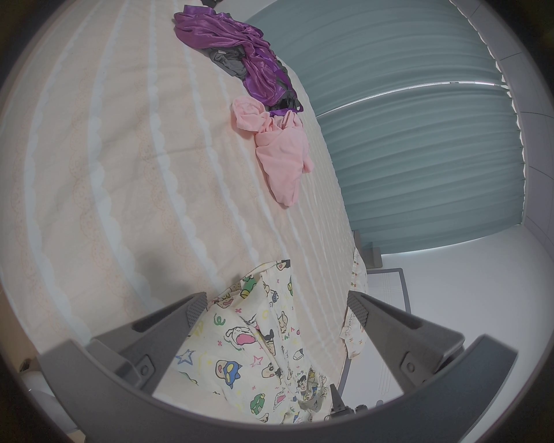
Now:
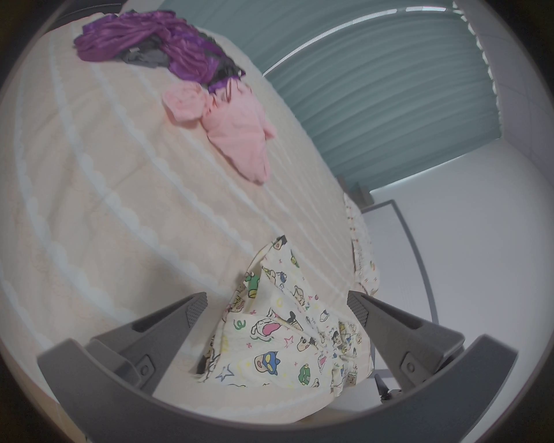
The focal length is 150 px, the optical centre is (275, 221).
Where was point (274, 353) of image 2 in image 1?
[238, 366]
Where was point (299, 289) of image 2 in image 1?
[285, 317]
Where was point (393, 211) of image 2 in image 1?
[399, 280]
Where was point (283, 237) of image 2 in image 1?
[288, 261]
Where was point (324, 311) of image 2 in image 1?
[300, 350]
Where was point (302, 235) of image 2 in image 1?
[304, 268]
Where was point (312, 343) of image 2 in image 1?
[277, 374]
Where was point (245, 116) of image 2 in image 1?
[292, 145]
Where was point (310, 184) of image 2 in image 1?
[327, 227]
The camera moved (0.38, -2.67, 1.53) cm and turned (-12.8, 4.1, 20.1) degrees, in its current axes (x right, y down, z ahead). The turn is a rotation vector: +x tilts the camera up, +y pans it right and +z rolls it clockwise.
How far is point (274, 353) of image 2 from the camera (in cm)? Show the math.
Match in image 1: (238, 366)
Lens distortion: too large to triangulate
Depth: about 17.9 cm
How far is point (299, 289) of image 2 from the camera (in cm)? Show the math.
Match in image 1: (285, 317)
Lens distortion: too large to triangulate
Depth: about 27.9 cm
